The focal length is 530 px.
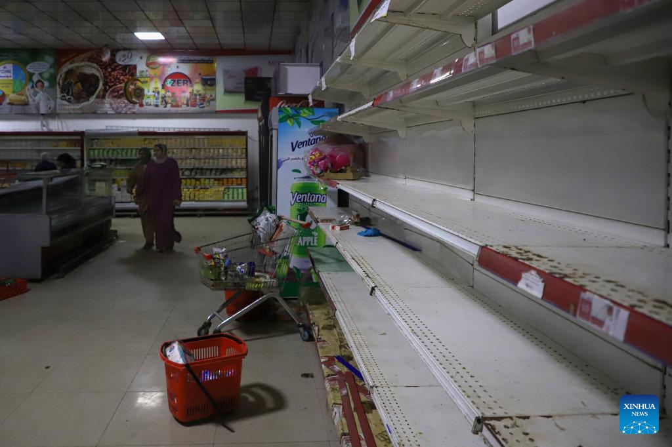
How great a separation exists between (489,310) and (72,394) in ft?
8.70

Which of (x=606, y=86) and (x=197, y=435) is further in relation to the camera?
(x=197, y=435)

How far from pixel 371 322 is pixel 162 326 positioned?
8.55 ft

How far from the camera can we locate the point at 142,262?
7215 mm

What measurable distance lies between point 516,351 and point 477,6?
1.27 m

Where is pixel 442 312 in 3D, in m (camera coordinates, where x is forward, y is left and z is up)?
(1.93, -0.39, -0.32)

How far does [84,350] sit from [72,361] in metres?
0.21

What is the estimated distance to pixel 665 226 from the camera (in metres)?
1.22

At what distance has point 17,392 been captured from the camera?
3.28 meters

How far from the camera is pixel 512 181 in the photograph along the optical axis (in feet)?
6.61

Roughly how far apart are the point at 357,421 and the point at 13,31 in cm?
1203

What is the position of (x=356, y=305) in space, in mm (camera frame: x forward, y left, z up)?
(2977, -113, -460)

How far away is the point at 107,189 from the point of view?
825cm

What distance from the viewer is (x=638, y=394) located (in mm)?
1290

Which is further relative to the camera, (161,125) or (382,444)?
(161,125)

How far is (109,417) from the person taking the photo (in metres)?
2.98

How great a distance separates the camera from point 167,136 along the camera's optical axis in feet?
40.2

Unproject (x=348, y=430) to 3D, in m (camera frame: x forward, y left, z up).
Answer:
(2.38, -0.06, -0.94)

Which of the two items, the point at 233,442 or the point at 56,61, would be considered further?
the point at 56,61

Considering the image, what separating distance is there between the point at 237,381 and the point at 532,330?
189 cm

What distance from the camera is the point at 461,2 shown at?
6.46 ft

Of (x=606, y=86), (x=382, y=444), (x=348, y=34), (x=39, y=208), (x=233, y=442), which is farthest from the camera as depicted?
(x=39, y=208)

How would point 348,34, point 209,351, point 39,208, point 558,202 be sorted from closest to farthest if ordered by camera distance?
1. point 558,202
2. point 209,351
3. point 348,34
4. point 39,208
